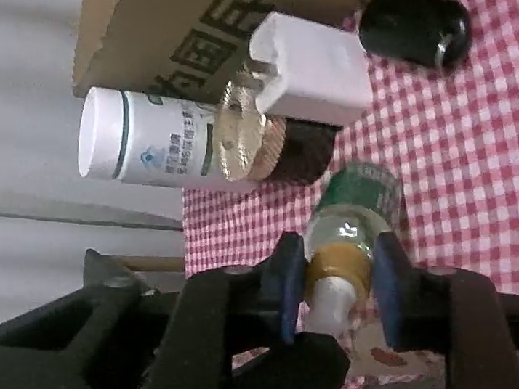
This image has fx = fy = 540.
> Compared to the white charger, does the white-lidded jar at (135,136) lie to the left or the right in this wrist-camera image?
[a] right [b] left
[b]
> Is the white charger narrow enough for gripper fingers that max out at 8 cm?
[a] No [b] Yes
[b]
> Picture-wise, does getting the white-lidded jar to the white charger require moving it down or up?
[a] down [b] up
[b]
